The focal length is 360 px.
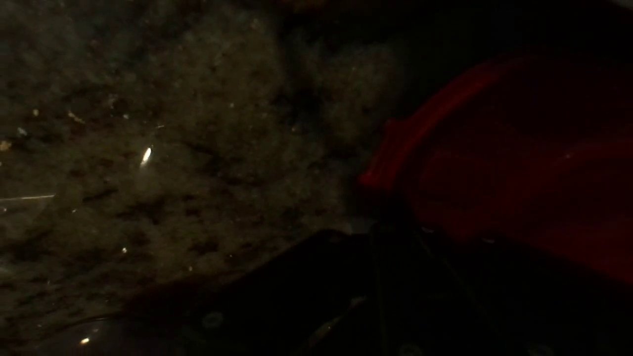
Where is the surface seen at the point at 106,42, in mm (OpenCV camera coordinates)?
(-80, -52, 137)

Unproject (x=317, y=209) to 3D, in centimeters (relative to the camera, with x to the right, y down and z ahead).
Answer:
(-0.1, 1.6, 19.5)

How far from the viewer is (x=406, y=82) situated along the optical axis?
0.531 ft

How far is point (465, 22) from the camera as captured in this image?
15.0 cm

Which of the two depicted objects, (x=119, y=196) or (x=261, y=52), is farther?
(x=119, y=196)

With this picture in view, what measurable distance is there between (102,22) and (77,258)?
0.125 metres

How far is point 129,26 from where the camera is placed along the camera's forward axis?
5.32 inches

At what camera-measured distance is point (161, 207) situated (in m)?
0.182

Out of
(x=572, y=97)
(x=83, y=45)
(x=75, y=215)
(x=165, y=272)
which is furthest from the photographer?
(x=165, y=272)

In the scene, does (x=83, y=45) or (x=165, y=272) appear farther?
(x=165, y=272)

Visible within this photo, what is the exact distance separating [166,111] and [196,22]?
0.130 ft

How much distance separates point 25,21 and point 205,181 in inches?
3.52

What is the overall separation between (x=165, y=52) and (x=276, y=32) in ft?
0.144

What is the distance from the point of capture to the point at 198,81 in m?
0.150

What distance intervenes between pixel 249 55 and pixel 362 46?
0.046 meters

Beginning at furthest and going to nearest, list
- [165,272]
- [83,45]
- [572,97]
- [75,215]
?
[165,272], [75,215], [572,97], [83,45]

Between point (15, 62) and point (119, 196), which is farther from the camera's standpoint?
point (119, 196)

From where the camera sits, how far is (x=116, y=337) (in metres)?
0.219

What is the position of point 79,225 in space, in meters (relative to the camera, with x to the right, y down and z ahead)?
(-0.119, 0.023, 0.181)

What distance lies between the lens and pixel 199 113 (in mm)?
157

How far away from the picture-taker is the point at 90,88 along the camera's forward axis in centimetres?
14.5

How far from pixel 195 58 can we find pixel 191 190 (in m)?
0.065

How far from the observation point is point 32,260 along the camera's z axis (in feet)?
0.620
